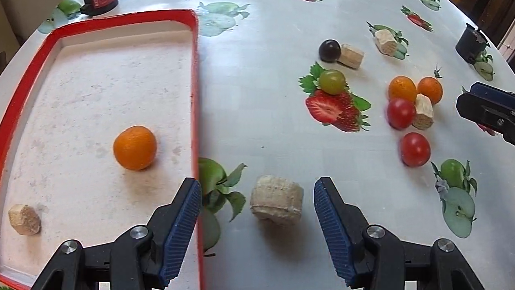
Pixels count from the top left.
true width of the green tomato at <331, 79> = 2.8 centimetres
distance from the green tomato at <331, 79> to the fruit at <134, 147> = 18.9 centimetres
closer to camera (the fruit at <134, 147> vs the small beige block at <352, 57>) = the fruit
